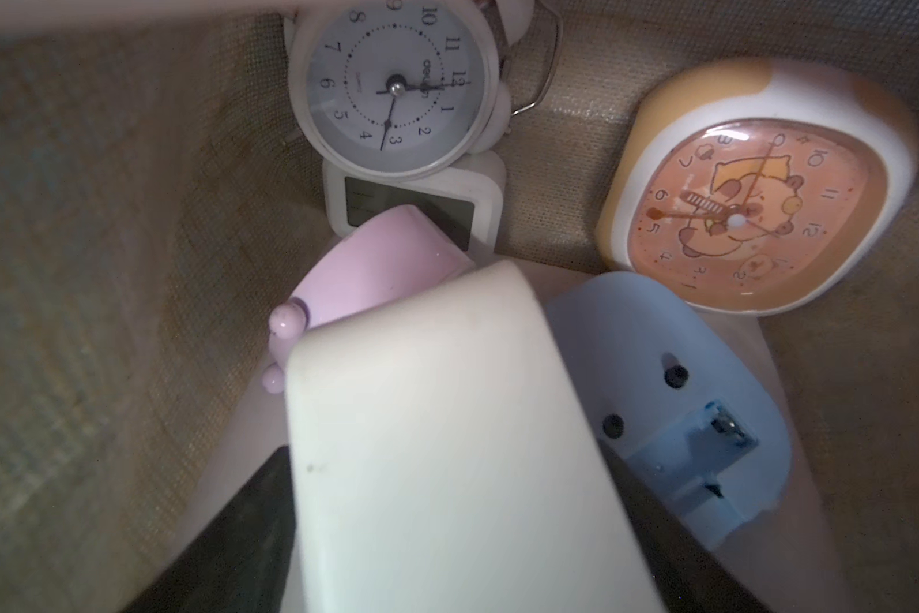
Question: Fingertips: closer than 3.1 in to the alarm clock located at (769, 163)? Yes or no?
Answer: No

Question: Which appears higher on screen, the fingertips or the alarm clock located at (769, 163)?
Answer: The alarm clock located at (769, 163)

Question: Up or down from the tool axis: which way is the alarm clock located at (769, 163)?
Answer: Up

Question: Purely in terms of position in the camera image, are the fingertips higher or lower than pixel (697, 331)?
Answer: Lower

